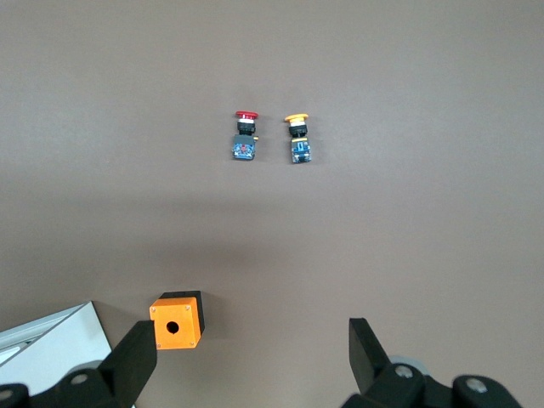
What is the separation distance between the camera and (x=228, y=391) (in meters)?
0.63

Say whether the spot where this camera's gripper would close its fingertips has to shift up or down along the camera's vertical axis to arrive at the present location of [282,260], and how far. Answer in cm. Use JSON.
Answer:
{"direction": "down", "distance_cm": 3.9}

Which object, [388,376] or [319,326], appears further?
[319,326]

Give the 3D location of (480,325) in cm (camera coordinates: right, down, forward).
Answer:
(37.3, 21.8, 58.7)

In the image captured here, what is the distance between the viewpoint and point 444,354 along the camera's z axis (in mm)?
598

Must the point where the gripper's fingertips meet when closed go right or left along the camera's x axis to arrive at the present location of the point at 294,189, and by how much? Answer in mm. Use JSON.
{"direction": "right", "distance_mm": 46}

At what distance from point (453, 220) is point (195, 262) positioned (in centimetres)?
46.1

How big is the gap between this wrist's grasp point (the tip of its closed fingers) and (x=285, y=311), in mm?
461

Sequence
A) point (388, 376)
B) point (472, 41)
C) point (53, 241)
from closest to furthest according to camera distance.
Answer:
point (388, 376)
point (472, 41)
point (53, 241)

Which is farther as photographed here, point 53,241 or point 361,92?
point 53,241

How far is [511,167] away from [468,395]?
586 mm

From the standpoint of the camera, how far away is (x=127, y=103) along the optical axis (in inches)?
22.38

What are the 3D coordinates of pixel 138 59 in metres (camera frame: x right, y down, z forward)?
(-0.231, -0.250, 0.558)

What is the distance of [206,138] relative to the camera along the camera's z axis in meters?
0.57

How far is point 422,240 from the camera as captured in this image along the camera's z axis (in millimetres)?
573

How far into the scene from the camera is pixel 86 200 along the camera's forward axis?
23.39 inches

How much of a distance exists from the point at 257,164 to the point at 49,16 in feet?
1.42

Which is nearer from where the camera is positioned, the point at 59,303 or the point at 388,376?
the point at 388,376

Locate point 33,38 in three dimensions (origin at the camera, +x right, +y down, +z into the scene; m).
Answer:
(-0.413, -0.287, 0.561)

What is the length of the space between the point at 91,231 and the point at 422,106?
0.62 m

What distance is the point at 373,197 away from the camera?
56.8 cm

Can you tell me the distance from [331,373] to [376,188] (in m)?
0.36

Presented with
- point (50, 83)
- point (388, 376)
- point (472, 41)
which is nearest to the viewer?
point (388, 376)

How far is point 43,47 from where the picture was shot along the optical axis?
56.2cm

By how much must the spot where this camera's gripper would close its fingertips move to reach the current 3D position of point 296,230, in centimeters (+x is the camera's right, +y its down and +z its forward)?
(5.0, -1.5, 41.9)

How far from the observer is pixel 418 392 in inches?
3.75

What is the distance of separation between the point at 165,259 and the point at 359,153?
1.297 feet
